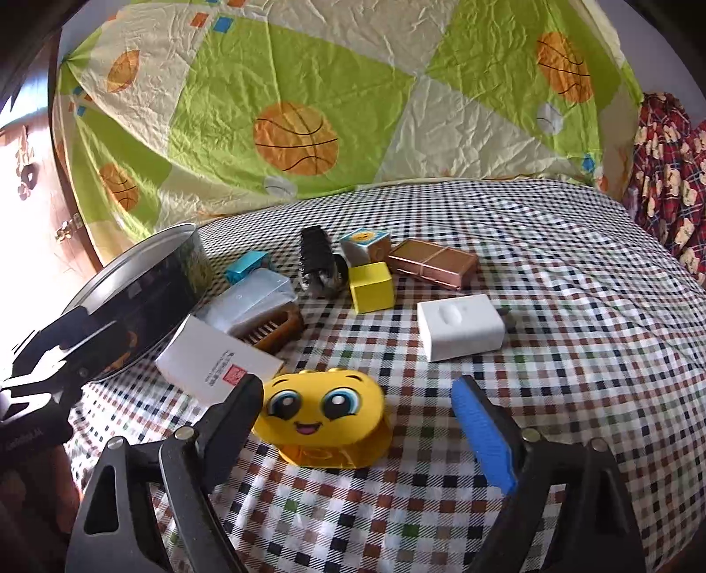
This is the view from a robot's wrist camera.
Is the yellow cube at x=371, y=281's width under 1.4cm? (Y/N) N.
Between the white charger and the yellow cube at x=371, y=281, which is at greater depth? The yellow cube.
